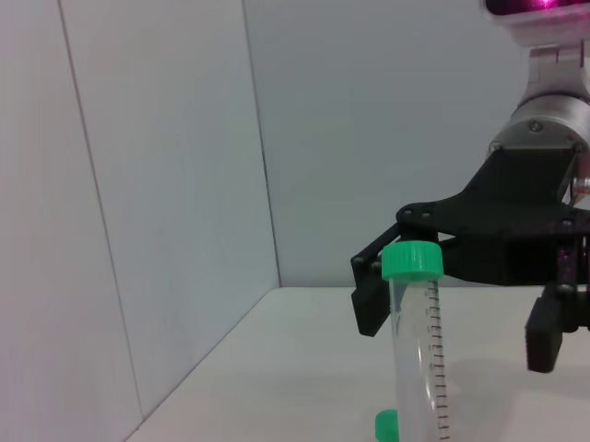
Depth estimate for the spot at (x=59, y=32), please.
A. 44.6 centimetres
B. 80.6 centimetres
A. 44.6 centimetres
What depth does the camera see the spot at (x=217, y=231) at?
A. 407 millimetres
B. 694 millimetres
B. 694 millimetres
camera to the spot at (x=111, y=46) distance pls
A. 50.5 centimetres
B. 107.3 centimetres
A. 50.5 centimetres
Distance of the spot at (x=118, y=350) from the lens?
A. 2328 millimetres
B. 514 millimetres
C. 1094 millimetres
B. 514 millimetres
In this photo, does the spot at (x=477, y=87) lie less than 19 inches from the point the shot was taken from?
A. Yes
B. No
B. No
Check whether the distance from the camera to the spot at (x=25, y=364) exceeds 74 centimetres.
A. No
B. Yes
A. No
